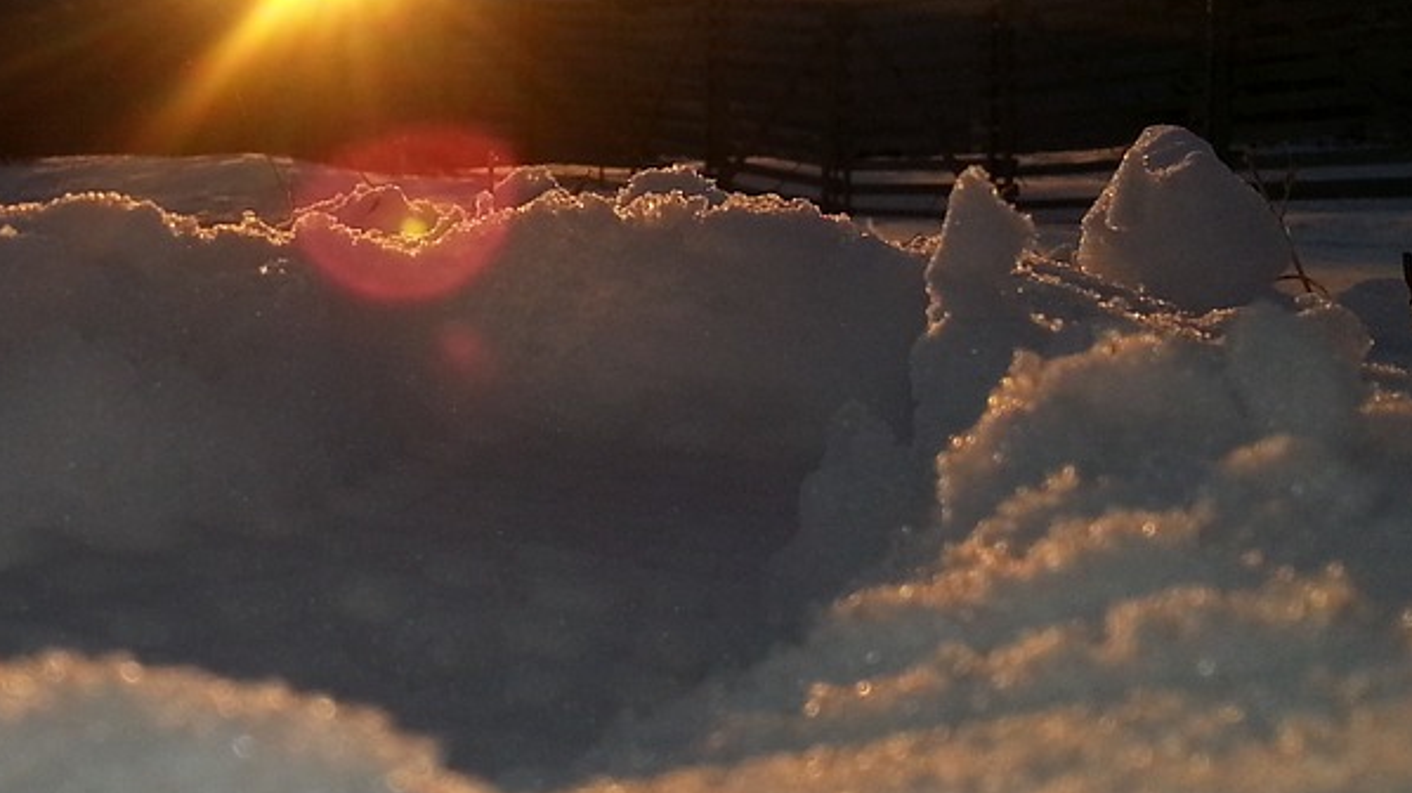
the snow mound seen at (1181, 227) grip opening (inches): 2.4
